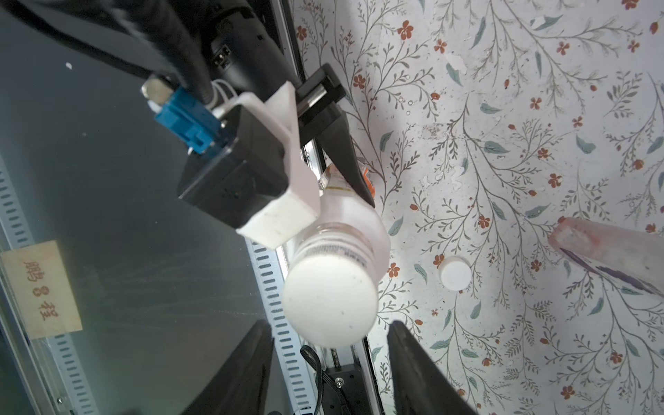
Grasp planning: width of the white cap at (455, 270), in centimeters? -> I'd say 4.1 cm.
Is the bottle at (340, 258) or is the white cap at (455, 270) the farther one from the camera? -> Farther: the white cap
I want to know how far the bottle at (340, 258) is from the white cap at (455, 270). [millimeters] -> About 281 mm, straight-line.
